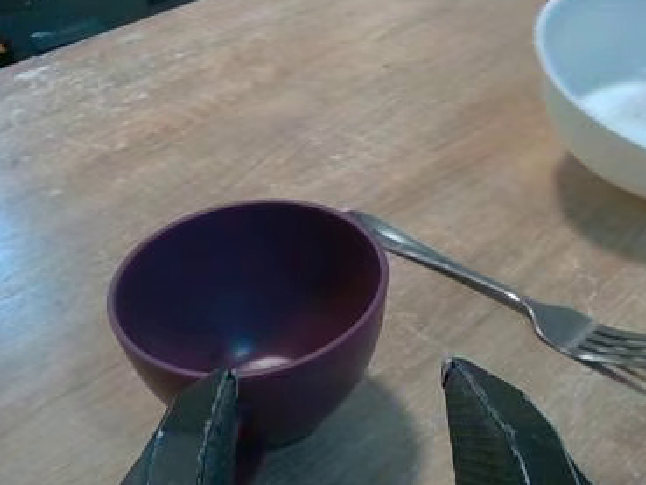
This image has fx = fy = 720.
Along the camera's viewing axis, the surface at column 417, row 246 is 358mm out.
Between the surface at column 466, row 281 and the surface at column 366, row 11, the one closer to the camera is the surface at column 466, row 281.
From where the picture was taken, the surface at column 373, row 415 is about 273mm away.
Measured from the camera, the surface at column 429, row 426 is 267mm away.
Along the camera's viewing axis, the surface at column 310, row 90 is 531mm out.
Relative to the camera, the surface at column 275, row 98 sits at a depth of 524mm.
